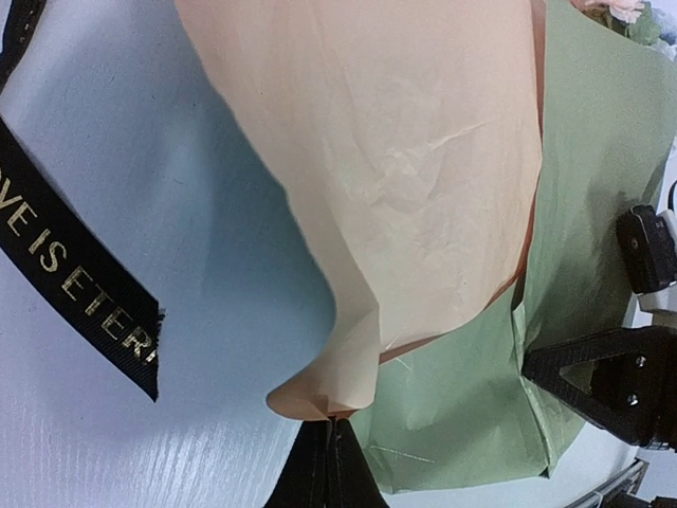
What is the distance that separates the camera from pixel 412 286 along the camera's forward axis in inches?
5.60

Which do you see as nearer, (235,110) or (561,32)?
(235,110)

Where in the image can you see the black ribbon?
[74, 280]

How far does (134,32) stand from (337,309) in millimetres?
123

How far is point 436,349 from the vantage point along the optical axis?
0.494ft

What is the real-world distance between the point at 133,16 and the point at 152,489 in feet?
0.548

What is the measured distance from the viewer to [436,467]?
0.157 meters

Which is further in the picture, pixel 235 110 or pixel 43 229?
pixel 235 110

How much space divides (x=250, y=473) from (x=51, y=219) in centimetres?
11.3

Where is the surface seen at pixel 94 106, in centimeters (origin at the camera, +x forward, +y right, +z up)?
(9.1, -7.4, 4.4)

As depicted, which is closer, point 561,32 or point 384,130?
point 384,130

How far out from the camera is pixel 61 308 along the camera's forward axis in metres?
0.088

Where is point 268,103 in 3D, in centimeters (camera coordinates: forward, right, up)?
(11.5, -2.1, 4.9)

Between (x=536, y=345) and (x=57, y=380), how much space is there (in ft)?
0.768

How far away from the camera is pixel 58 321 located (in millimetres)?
88

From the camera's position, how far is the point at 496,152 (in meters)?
0.159

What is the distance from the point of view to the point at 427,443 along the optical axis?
15.4 centimetres

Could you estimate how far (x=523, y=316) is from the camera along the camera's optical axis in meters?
0.179
